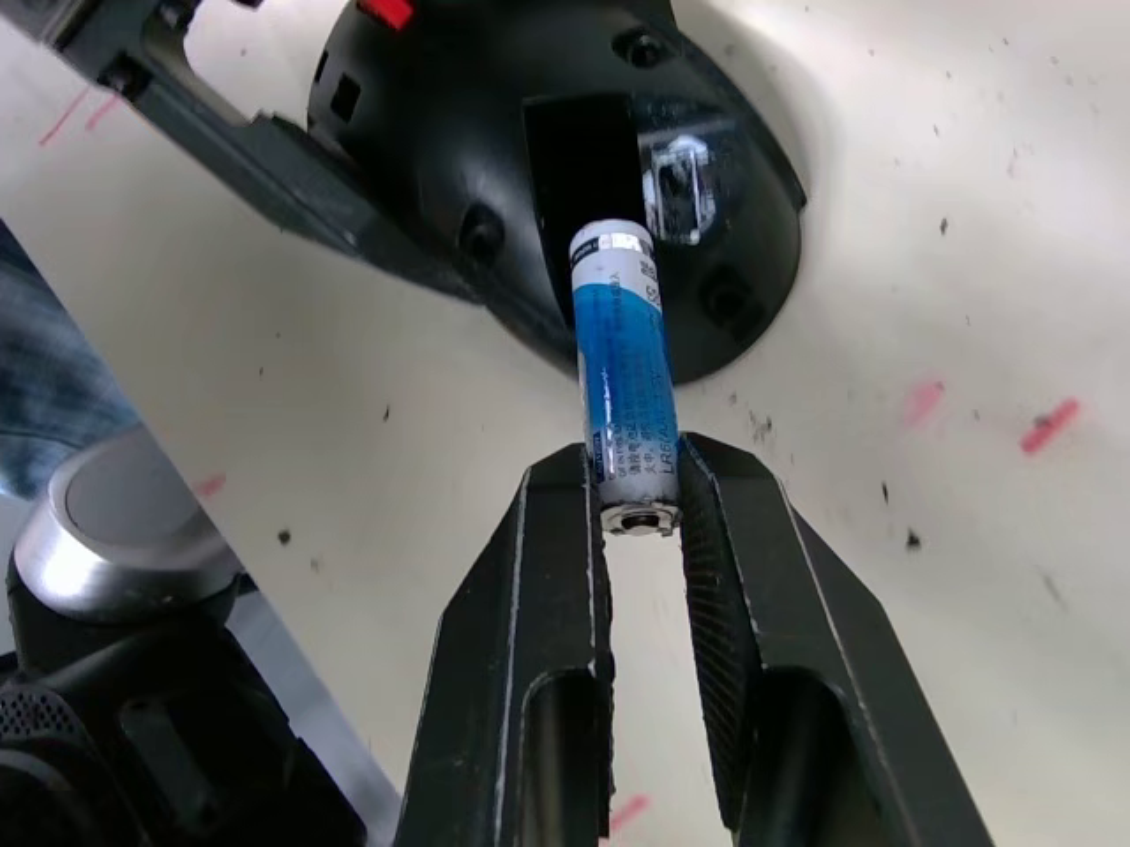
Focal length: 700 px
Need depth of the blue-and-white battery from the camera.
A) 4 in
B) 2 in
A) 4 in
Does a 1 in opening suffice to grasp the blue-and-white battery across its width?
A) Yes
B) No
A) Yes
